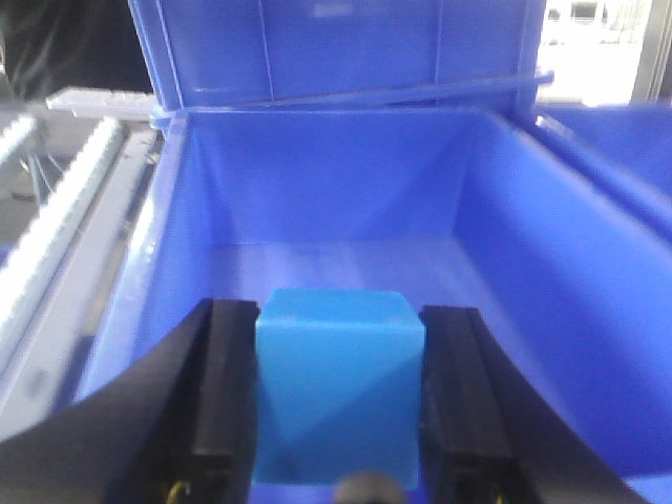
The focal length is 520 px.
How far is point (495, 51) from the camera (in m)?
0.582
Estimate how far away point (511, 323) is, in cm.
52.0
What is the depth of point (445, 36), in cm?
56.4
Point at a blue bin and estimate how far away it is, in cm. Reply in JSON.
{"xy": [431, 202], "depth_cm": 63.2}
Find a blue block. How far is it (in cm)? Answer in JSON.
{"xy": [339, 352], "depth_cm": 10.3}
